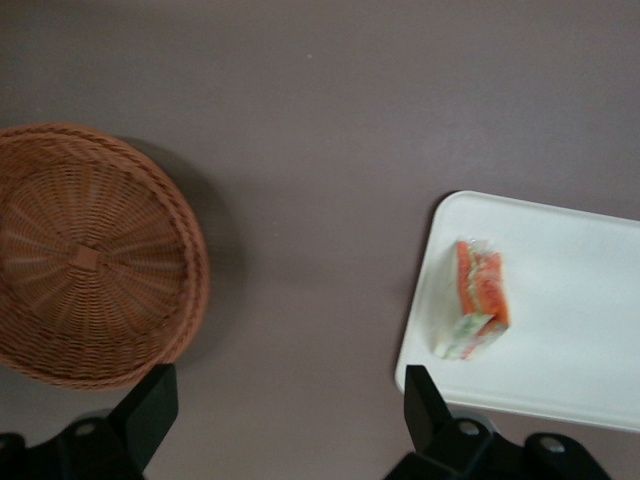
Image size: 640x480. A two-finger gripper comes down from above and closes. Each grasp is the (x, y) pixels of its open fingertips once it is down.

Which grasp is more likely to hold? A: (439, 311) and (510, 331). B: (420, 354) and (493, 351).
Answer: A

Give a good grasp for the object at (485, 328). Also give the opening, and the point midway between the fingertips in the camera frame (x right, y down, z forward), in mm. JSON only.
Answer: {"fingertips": [[443, 311], [511, 317]], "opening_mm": 73, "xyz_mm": [164, 73, 409]}

